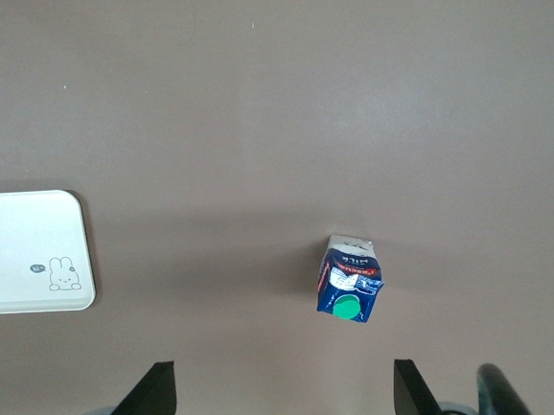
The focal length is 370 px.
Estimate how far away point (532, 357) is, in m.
0.678
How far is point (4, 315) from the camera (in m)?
0.685
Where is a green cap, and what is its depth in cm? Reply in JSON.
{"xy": [346, 309], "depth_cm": 48.9}
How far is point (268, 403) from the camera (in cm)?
71.0
